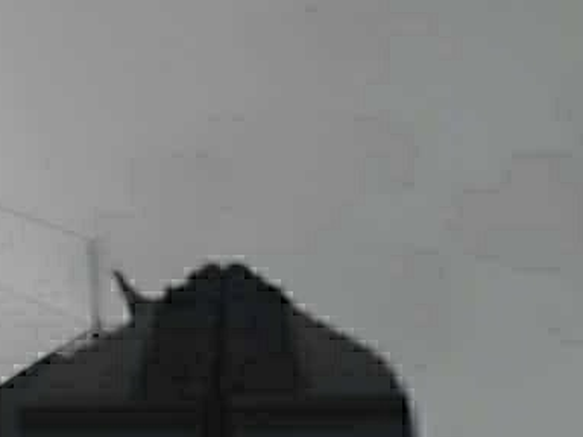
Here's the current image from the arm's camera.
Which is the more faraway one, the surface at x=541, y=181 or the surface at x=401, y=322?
the surface at x=401, y=322
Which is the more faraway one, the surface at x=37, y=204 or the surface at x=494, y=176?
the surface at x=37, y=204
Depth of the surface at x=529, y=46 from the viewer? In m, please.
0.692 metres
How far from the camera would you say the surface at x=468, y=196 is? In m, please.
0.756 metres
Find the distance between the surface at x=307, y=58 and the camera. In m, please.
0.795 metres
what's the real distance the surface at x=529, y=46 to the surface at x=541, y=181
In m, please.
0.099 metres
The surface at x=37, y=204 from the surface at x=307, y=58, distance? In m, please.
0.392 metres
